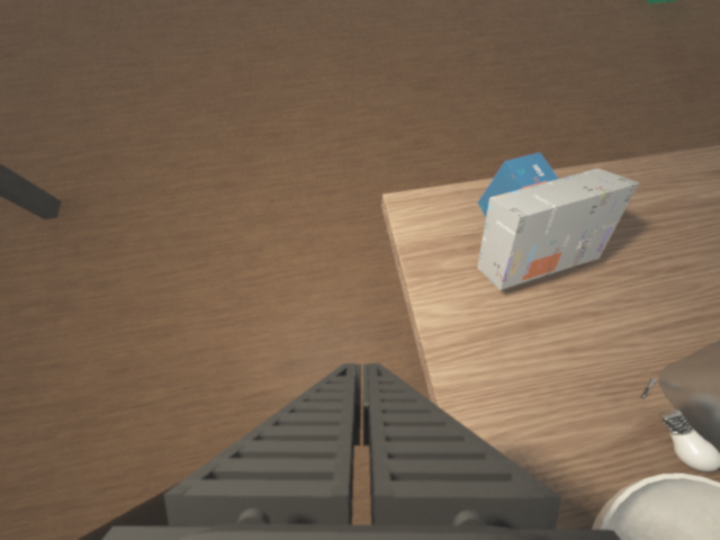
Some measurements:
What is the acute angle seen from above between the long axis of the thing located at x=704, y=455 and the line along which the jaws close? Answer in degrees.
69

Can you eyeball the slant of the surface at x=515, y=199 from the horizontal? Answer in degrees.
29

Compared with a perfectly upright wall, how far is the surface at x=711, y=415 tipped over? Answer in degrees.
0

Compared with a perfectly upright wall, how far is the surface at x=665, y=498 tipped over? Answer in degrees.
48

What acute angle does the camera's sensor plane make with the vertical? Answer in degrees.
68

